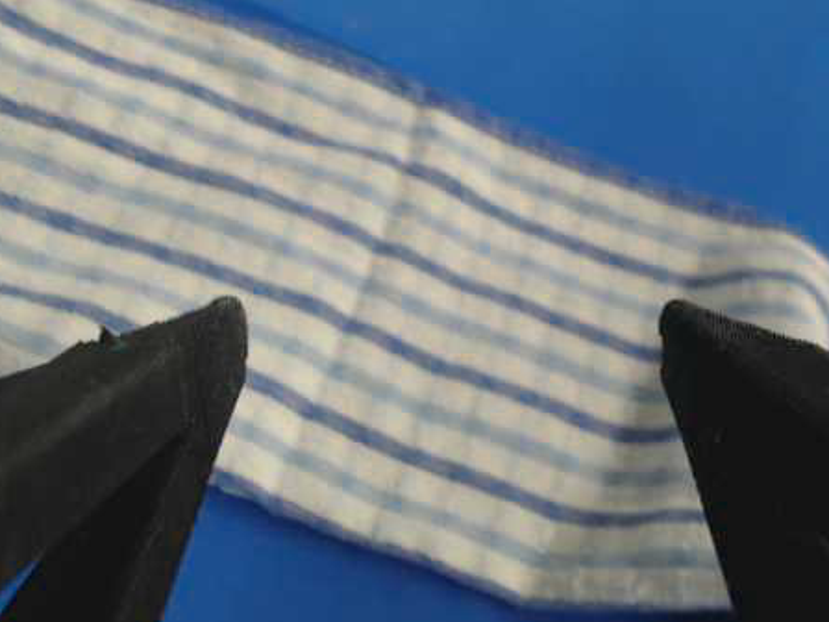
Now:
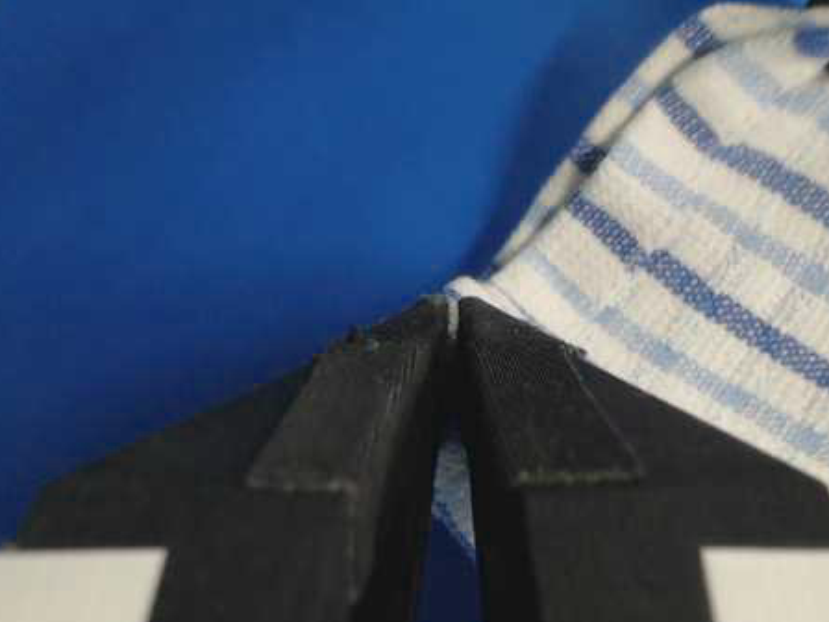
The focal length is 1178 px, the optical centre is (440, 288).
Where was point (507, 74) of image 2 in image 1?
out of view
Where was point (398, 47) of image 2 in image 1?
out of view
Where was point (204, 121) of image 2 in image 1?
out of view
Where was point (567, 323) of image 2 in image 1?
out of view
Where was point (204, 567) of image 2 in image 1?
on the gripper
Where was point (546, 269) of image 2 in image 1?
out of view
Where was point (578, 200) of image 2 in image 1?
out of view
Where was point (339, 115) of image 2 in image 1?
out of view
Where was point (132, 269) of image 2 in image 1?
out of view
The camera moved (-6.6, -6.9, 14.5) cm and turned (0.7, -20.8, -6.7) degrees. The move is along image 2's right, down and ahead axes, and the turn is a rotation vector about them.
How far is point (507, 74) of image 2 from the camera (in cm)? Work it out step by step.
Match in image 1: out of view, so can't triangulate
Depth ≈ 22.1 cm
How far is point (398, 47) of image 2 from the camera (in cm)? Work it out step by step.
Match in image 1: out of view, so can't triangulate
Depth ≈ 22.3 cm
